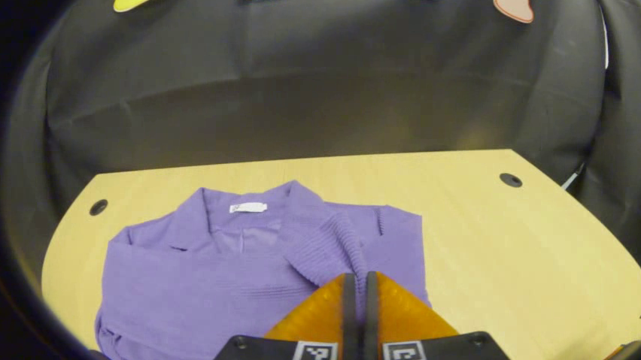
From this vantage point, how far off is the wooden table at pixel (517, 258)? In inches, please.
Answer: roughly 8.4 in
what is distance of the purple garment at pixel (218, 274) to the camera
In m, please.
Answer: roughly 0.234 m
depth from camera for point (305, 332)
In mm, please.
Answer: roughly 85 mm
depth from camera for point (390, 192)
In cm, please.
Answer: roughly 37.1 cm
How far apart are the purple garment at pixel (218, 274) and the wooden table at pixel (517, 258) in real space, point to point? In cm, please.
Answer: roughly 36.4 cm
